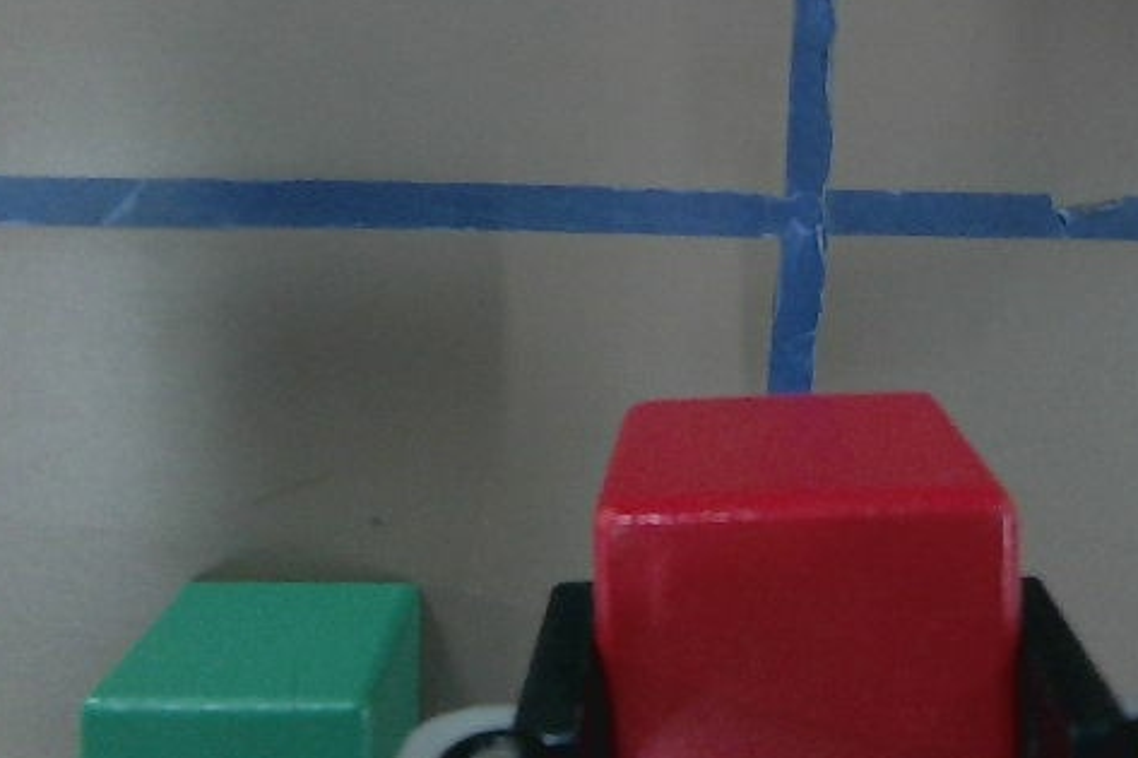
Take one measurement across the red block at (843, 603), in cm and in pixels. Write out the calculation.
Physical span ≈ 4.8 cm
Edges: (597, 603), (1018, 603)
Span in the image = 1018 - 597 = 421 px
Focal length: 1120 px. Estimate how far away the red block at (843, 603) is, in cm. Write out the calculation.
Distance from the camera = focal length · physical span / span in the image = 1120 · 4.8 / 421 = 12.8 cm
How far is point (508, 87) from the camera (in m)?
0.23
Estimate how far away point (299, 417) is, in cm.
23.4
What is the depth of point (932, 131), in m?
0.24
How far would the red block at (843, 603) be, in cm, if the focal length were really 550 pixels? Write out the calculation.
Distance from the camera = focal length · physical span / span in the image = 550 · 4.8 / 421 = 6.3 cm
